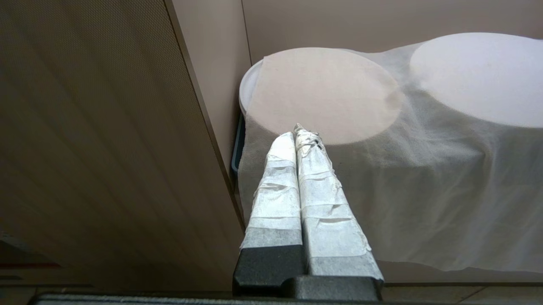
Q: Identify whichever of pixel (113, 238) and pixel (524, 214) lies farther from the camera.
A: Pixel (113, 238).
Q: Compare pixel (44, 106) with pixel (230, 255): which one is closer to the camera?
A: Pixel (44, 106).
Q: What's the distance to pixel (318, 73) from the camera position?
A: Roughly 0.44 metres.
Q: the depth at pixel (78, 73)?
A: Roughly 0.24 metres.
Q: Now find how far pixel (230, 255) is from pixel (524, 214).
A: Roughly 0.47 metres.
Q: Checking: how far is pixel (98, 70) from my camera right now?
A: Roughly 0.24 metres.
